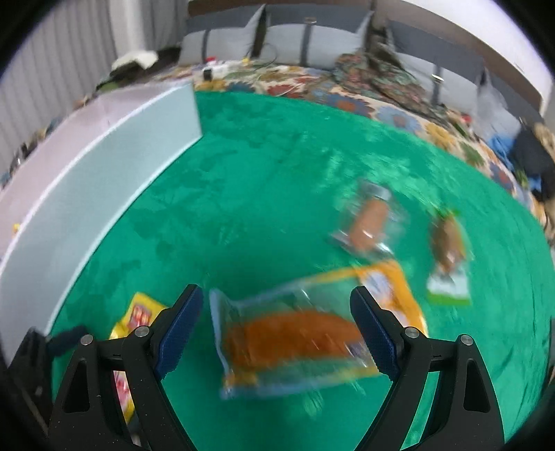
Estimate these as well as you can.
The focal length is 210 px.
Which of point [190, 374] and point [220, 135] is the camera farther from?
point [220, 135]
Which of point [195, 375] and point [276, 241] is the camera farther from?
point [276, 241]
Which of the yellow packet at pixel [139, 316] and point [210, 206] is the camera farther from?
point [210, 206]
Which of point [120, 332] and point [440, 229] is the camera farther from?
point [440, 229]
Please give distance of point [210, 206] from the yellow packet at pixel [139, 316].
130 millimeters
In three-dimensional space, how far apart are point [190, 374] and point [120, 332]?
70 millimeters
